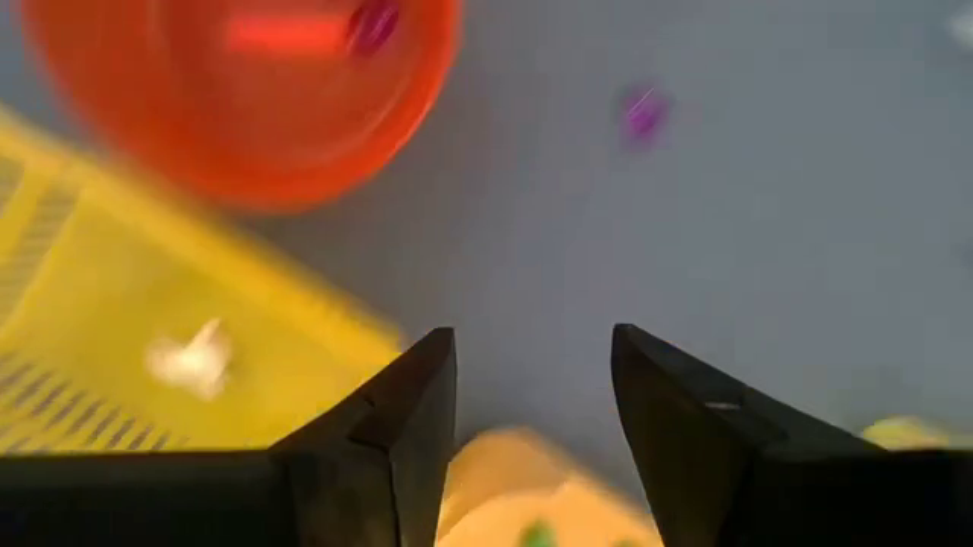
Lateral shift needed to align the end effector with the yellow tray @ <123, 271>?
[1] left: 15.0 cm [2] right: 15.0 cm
1

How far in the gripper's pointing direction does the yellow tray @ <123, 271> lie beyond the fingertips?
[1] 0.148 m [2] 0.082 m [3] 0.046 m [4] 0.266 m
2

